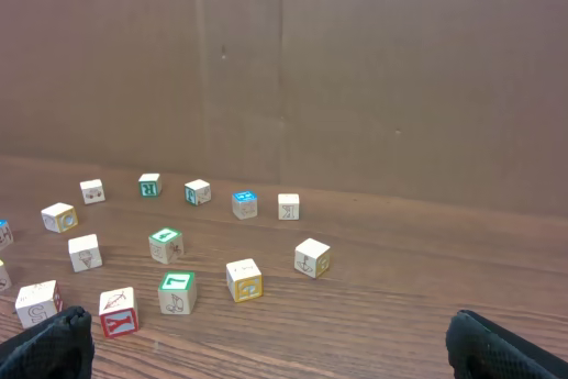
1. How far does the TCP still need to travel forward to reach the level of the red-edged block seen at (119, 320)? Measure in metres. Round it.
0.17
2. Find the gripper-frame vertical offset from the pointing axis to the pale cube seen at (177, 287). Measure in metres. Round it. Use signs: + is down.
0.15
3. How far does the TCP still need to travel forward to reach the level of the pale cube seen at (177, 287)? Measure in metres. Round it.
0.20
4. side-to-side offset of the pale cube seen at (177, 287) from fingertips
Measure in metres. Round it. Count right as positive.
-0.10
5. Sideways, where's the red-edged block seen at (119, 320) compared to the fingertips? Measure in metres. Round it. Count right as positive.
-0.14
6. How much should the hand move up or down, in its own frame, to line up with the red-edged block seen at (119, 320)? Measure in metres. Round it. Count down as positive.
0.16
